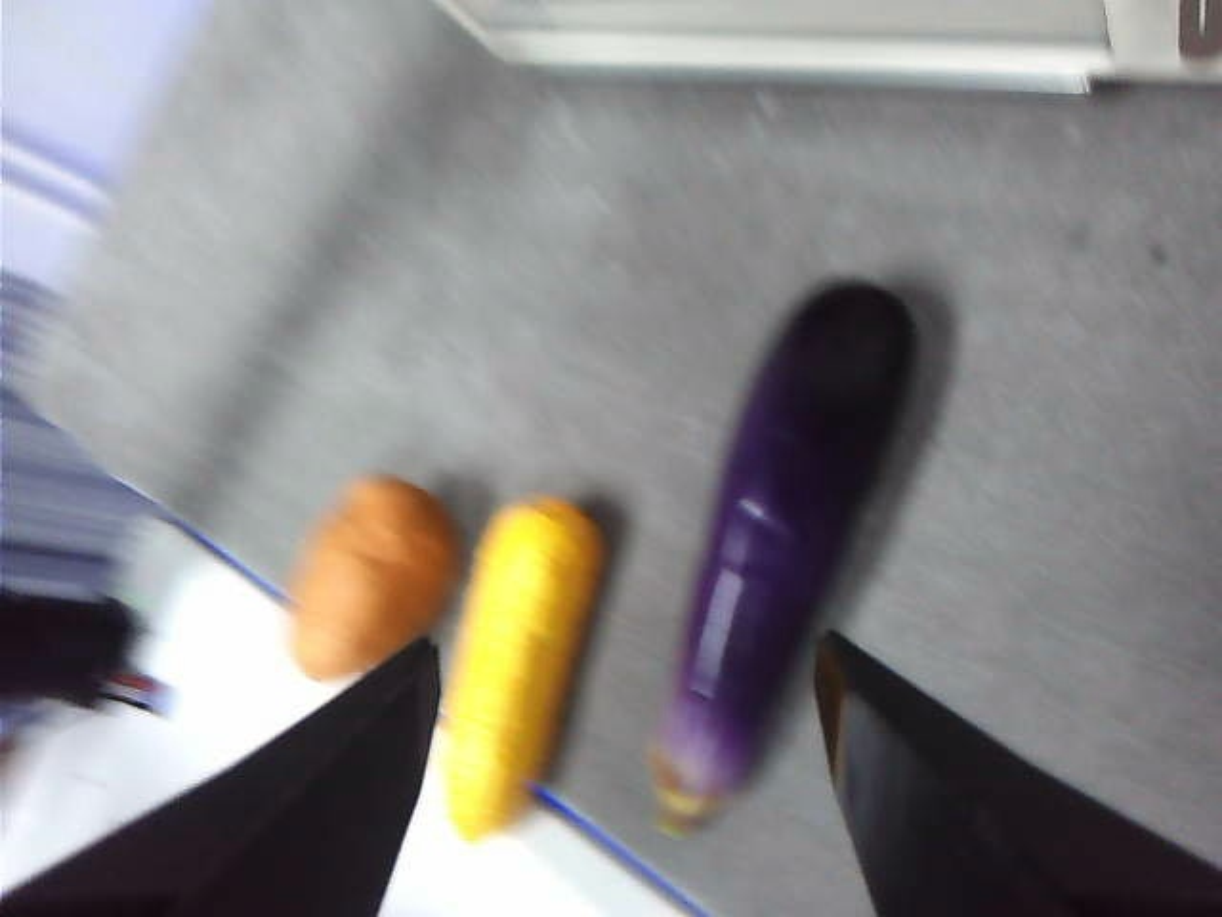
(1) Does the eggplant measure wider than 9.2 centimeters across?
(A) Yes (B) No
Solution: B
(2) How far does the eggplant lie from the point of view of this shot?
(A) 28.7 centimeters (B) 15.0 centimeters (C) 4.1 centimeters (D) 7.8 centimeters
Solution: A
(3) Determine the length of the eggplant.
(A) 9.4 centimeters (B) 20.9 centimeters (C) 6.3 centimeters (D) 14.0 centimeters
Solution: B
